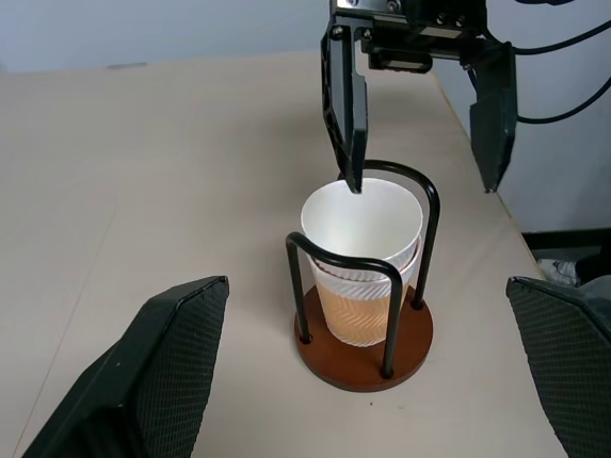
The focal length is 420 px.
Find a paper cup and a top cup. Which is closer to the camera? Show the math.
Paper cup: pixel (355, 306), depth ~ 24.6 cm
Top cup: pixel (376, 223), depth ~ 27.3 cm
Compare the depths: 24.6 < 27.3
Answer: paper cup
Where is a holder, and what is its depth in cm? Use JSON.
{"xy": [338, 362], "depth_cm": 28.8}
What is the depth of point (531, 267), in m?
0.347
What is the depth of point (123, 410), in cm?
5.8
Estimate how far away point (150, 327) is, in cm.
7.1
